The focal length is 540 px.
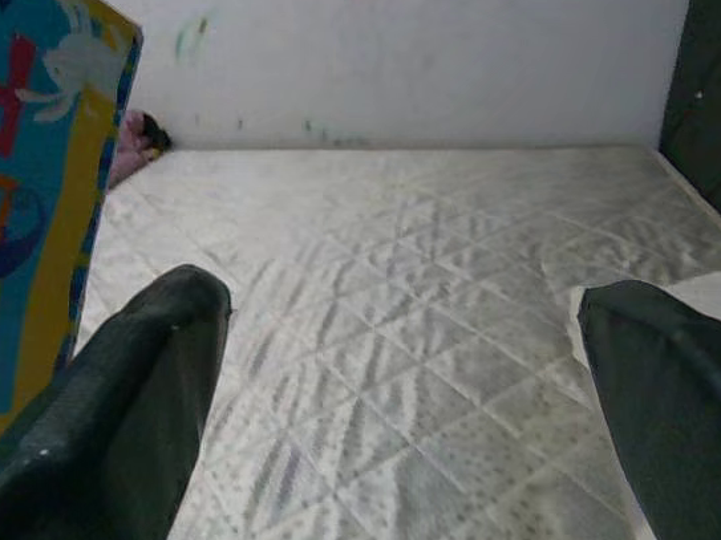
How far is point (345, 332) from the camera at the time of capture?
0.745 m

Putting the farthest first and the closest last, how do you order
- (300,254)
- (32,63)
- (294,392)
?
(300,254), (294,392), (32,63)

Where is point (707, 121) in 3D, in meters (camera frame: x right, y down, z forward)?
(0.644, -0.276, 1.002)

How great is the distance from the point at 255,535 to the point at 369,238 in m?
0.575

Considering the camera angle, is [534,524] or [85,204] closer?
[85,204]

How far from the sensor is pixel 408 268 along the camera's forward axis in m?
0.875

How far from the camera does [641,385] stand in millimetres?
82

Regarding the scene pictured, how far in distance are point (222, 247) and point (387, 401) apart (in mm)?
488

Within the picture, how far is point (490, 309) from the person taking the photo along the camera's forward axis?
0.768 metres

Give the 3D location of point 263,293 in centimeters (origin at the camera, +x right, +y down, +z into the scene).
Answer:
(-15.0, 3.7, 83.9)

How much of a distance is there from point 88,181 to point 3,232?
4.0cm

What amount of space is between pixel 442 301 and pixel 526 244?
0.741 ft

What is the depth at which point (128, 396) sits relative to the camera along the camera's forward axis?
63mm

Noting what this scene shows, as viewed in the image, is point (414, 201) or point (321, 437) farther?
point (414, 201)

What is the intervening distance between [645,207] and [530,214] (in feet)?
0.695

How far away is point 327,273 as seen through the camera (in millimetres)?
878

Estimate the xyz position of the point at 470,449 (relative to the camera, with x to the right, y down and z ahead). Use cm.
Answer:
(11.5, 18.8, 56.4)

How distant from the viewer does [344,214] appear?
3.479 ft

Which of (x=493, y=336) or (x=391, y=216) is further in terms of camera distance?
(x=391, y=216)

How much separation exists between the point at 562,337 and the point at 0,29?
66.9cm

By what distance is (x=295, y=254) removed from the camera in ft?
3.087

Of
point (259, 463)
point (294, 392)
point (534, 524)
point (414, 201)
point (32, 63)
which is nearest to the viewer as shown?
point (32, 63)

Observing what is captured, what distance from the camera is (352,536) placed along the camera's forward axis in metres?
0.488
